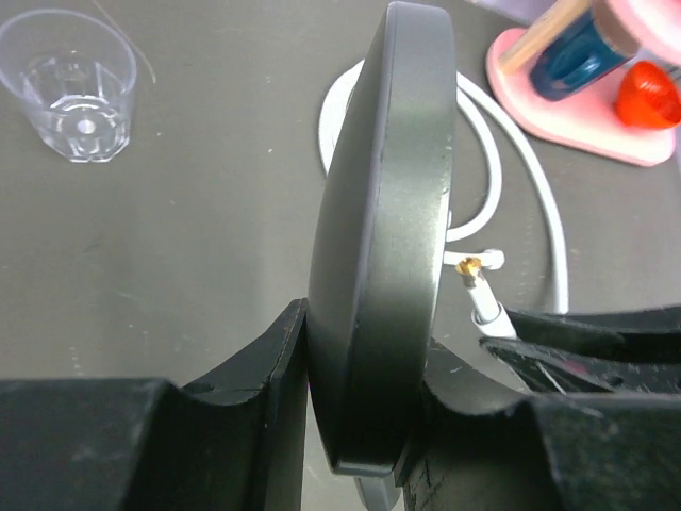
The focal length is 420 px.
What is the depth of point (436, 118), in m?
0.079
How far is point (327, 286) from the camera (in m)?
0.101
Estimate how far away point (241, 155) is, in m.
0.411
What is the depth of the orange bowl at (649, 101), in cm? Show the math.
True size ≈ 10.5 cm
Edges: (647, 61), (647, 128)
Size in pixels = 128 - 61 = 67 px
Distance = focal length * true size / size in pixels = 420 * 10.5 / 67 = 65.8 cm
